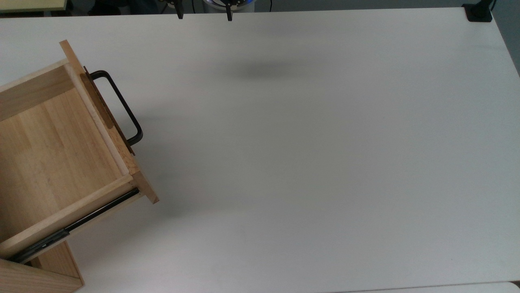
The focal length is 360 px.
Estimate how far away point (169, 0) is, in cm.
63.9
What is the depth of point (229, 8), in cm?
64.4
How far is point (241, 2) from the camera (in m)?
0.623
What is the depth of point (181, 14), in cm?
66.8
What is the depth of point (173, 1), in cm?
63.4
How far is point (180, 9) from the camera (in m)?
0.662
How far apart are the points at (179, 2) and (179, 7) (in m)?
0.008
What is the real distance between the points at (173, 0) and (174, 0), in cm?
0.1
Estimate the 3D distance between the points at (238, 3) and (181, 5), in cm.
11.5
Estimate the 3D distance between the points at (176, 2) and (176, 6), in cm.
0.6
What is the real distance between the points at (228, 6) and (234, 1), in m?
0.015
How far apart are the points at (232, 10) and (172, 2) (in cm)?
10.6
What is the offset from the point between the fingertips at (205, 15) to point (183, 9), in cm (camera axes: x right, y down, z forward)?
-4.2, -1.1, 0.0
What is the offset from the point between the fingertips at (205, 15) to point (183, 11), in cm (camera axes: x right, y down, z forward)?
-4.3, -0.9, 0.1
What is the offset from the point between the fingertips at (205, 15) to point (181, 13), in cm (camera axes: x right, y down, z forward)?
-4.4, -0.2, -0.6
